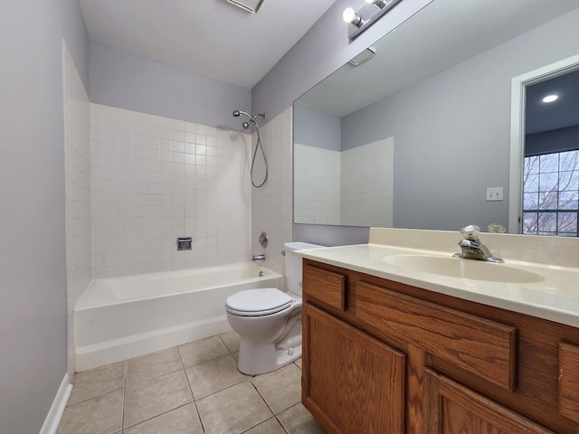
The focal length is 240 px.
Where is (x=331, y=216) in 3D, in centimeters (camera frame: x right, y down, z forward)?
(30, 0, 171)

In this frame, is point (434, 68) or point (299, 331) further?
point (299, 331)

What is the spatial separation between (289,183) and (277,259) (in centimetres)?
72

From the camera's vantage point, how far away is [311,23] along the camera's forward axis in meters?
1.76

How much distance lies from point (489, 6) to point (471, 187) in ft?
2.45

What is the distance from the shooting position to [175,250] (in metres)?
2.29

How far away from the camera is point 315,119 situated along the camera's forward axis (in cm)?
183

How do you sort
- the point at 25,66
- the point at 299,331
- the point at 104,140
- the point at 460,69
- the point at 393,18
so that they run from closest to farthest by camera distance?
the point at 25,66, the point at 460,69, the point at 393,18, the point at 299,331, the point at 104,140

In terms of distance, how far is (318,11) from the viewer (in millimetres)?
1655

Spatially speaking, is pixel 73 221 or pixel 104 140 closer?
pixel 73 221

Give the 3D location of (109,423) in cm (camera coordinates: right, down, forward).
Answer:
(-81, 93, 107)

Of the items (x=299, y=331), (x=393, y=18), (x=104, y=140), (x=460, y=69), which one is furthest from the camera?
(x=104, y=140)

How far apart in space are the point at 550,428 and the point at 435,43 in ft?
4.68

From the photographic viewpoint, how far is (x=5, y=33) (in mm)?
758

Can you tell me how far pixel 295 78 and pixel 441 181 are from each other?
4.87ft

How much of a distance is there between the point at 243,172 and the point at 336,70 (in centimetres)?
143

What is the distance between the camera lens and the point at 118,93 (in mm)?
2049

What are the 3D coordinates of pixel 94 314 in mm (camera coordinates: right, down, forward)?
(-1222, 609, 1484)

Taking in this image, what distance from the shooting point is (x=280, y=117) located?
7.07ft

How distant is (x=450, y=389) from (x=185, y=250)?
2.27 metres

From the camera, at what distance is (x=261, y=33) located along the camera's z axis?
6.05 feet

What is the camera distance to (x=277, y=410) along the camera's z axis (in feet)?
3.74
